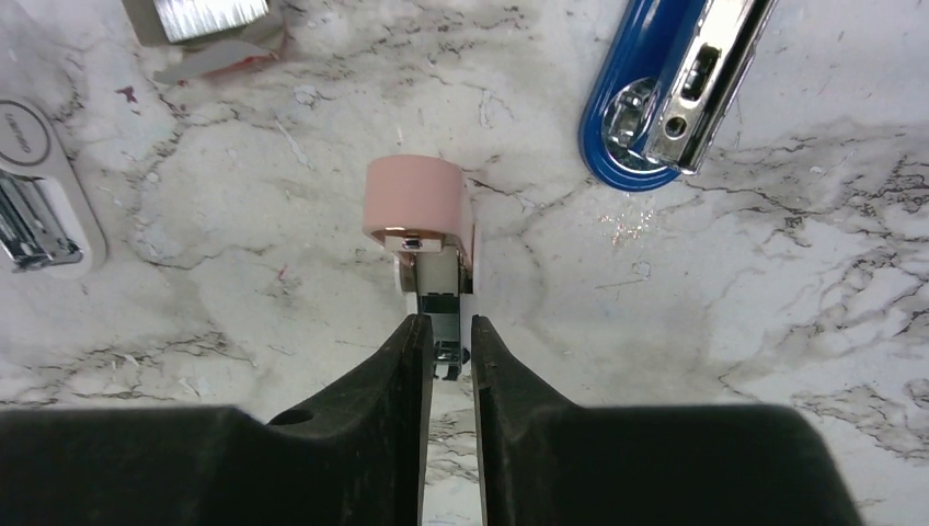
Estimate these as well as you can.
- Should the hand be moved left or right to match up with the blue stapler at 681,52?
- Right.
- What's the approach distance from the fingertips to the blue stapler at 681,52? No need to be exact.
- 0.04 m.
